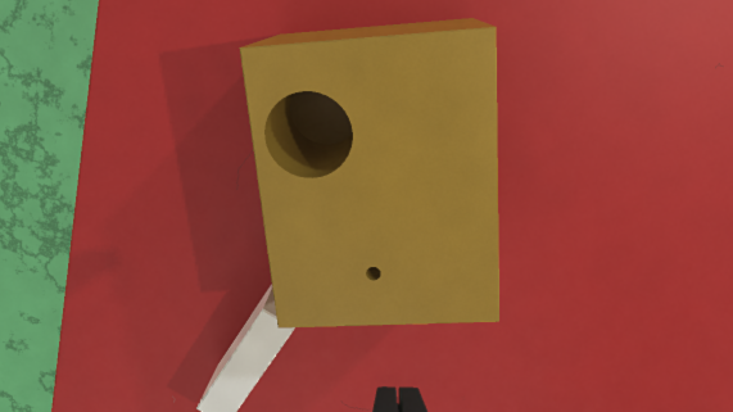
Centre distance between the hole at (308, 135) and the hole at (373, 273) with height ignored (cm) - 6.0 cm
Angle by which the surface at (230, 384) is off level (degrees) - 0 deg
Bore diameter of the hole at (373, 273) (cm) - 0.6 cm
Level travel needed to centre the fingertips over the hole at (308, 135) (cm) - 4.8 cm
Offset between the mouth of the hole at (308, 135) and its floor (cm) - 5.2 cm
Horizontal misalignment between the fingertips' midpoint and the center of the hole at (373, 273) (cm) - 2.4 cm
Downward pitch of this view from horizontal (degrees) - 70 deg
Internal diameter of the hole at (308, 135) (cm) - 3.3 cm
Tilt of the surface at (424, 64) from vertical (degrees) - 90 deg
